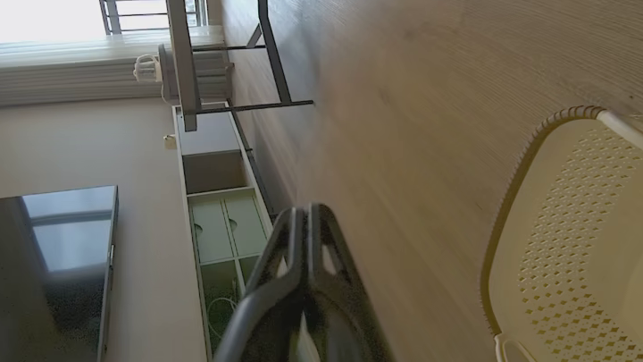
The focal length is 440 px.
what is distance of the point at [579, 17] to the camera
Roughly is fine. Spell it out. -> Fifty-one centimetres.
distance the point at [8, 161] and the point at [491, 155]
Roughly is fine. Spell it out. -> Two hundred eighty-five centimetres.
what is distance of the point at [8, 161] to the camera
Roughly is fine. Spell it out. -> Two hundred fifty-six centimetres.
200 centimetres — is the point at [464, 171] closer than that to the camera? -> Yes.
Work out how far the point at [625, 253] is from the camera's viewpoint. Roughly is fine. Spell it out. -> Forty-eight centimetres.
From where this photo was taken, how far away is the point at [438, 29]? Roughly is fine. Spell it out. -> Seventy-eight centimetres.
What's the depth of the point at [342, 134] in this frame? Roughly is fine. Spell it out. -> One hundred thirty-two centimetres.
